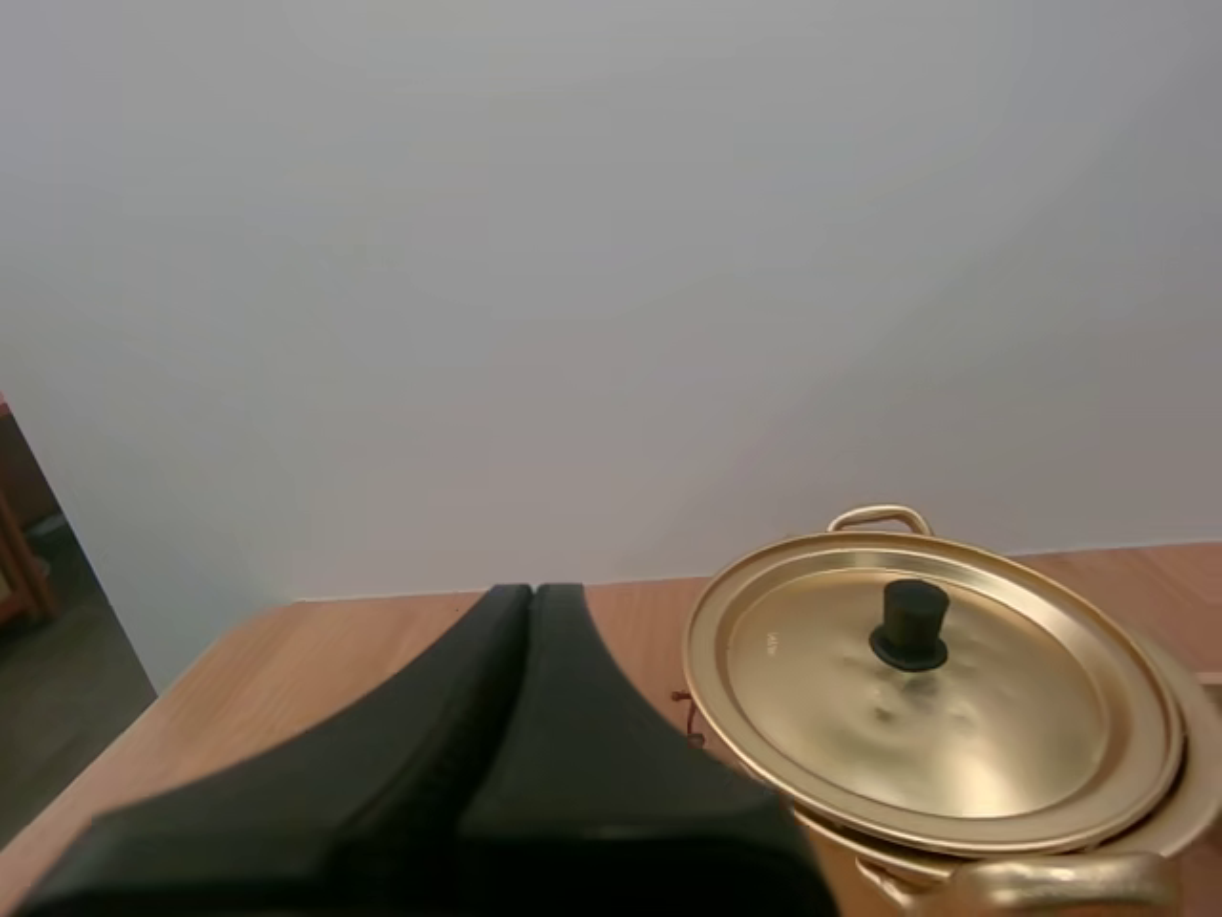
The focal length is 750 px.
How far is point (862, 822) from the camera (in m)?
0.212
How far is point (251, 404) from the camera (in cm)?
48.9
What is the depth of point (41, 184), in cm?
44.3
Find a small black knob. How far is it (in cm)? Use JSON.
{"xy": [905, 640], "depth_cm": 26.6}
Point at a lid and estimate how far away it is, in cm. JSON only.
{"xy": [936, 698], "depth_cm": 25.5}
